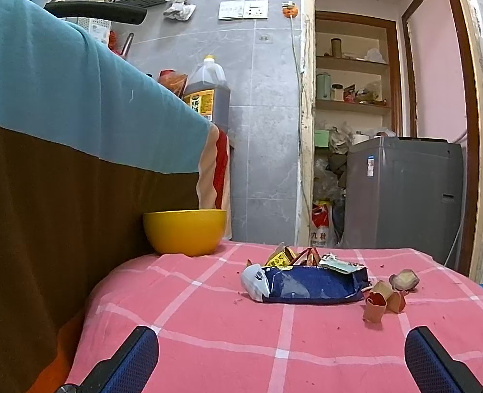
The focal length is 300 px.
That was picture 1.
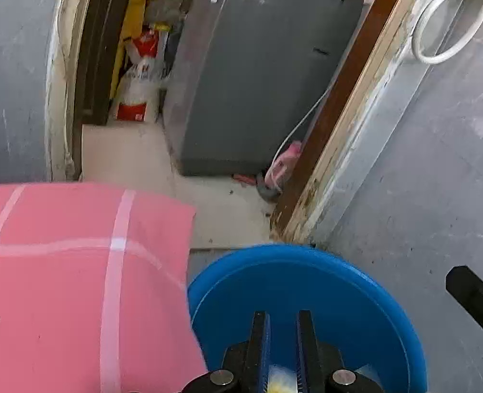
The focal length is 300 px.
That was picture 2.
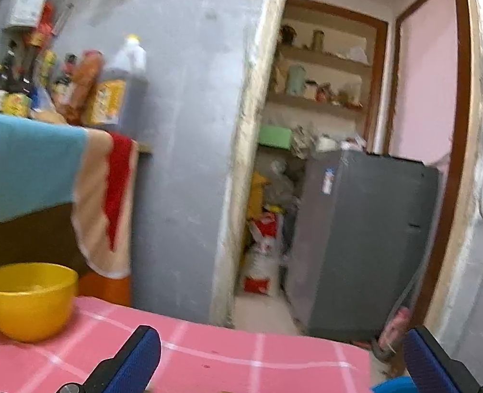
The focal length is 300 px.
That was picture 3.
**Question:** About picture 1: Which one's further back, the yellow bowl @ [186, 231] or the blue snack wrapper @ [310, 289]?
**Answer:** the yellow bowl

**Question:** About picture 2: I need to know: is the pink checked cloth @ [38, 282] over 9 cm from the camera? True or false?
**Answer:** true

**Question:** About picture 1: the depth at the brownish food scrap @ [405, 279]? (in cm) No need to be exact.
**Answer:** 29 cm

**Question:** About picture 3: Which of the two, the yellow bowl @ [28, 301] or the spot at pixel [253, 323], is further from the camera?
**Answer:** the spot at pixel [253, 323]

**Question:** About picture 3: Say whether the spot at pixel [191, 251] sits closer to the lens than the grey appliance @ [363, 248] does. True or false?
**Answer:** true

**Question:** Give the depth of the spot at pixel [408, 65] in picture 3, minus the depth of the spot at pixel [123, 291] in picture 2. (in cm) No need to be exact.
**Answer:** 137 cm

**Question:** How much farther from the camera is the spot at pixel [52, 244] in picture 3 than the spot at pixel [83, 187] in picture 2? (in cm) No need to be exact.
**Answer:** 15 cm

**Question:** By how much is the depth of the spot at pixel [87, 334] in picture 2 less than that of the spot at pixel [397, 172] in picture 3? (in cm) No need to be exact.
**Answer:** 95 cm

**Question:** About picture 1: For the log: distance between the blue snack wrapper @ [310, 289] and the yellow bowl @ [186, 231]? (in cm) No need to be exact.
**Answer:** 21 cm

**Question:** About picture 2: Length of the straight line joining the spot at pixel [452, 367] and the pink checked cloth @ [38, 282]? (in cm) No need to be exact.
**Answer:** 77 cm

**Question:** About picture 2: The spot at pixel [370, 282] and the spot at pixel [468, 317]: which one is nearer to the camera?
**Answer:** the spot at pixel [370, 282]

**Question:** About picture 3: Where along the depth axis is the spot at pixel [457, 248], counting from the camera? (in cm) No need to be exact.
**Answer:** 72 cm

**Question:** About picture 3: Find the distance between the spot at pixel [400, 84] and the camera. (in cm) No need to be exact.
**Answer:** 162 cm

